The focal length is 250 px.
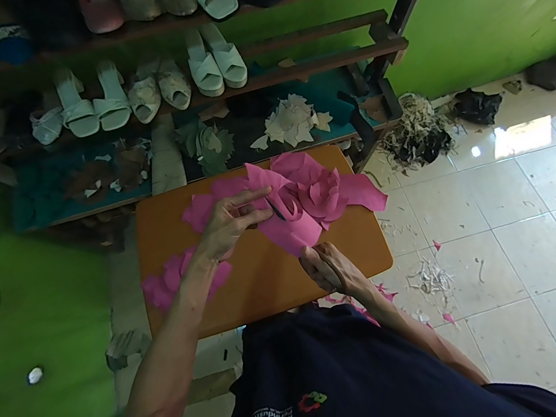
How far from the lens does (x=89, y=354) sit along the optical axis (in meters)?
1.121

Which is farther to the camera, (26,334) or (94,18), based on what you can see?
(26,334)

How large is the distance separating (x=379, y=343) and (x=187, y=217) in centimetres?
64.1

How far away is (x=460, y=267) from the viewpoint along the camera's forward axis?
139.3 centimetres

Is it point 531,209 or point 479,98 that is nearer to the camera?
point 531,209

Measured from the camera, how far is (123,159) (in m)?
0.921

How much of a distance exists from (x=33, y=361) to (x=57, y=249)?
0.408m

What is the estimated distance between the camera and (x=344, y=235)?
78.0 centimetres

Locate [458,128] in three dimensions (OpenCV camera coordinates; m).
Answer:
(1.189, -0.528, 1.663)

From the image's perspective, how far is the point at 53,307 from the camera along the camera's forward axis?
1.007m

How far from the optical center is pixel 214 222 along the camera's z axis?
0.395 metres

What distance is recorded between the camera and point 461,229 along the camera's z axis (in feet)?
4.813

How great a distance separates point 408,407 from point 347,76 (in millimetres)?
1153

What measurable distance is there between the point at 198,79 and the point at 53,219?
0.747m

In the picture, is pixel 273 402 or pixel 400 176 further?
pixel 400 176

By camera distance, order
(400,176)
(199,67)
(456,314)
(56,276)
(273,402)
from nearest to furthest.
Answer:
(273,402) < (199,67) < (56,276) < (456,314) < (400,176)

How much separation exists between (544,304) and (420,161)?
987 mm

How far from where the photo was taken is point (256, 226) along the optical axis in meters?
0.436

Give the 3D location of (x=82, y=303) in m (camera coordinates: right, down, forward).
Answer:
(-0.893, 0.431, 1.148)

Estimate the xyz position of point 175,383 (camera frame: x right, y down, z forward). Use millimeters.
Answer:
(-139, 237, 341)

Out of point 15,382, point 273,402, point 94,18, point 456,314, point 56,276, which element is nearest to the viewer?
point 273,402

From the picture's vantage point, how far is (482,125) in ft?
5.313

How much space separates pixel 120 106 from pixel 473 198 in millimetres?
1820
